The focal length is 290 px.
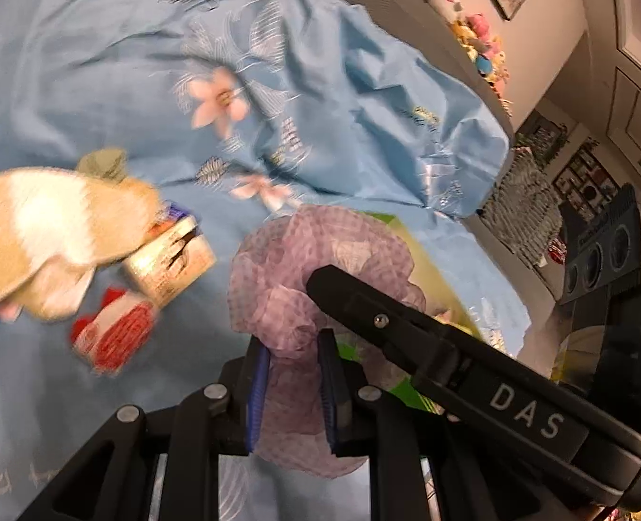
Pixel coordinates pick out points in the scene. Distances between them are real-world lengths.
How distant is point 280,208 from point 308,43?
244 millimetres

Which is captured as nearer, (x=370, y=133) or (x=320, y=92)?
(x=320, y=92)

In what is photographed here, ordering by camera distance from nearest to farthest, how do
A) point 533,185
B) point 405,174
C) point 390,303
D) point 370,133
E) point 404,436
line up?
point 404,436 → point 390,303 → point 370,133 → point 405,174 → point 533,185

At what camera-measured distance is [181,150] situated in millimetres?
333

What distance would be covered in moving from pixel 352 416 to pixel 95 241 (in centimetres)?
22.7

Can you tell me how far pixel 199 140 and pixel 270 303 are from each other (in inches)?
12.45

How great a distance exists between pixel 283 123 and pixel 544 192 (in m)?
1.387

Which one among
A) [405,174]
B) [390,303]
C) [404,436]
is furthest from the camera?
[405,174]

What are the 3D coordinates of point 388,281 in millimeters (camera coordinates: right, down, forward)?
(29, 9, 120)

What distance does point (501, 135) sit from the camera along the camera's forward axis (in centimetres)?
60.1

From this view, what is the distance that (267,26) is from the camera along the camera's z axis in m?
0.285

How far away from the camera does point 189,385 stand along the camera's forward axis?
199 millimetres

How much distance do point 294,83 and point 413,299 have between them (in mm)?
361

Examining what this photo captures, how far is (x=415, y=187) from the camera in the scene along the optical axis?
0.671m

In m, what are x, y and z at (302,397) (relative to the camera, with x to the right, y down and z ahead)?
(-0.006, 0.055, 0.107)

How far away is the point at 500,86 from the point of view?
1.049m

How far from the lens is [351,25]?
0.355 metres

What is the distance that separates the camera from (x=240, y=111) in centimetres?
33.1

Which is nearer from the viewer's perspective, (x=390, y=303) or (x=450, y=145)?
(x=390, y=303)

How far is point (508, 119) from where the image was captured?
116.5 centimetres

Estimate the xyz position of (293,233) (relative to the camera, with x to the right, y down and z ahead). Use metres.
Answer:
(-0.011, -0.011, 0.119)

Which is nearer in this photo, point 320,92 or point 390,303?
point 390,303

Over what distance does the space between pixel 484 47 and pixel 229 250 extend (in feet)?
4.398
